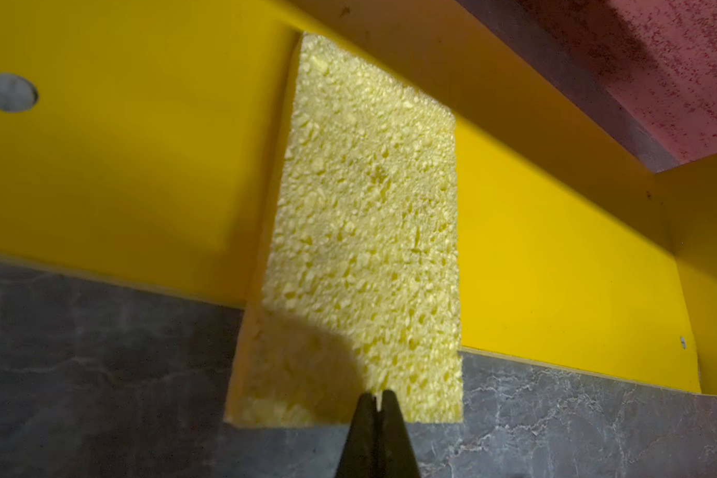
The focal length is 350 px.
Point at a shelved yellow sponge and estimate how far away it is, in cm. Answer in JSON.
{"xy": [362, 236], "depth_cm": 11.8}
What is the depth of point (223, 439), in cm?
10.3
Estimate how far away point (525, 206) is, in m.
0.207
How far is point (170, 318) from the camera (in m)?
0.104
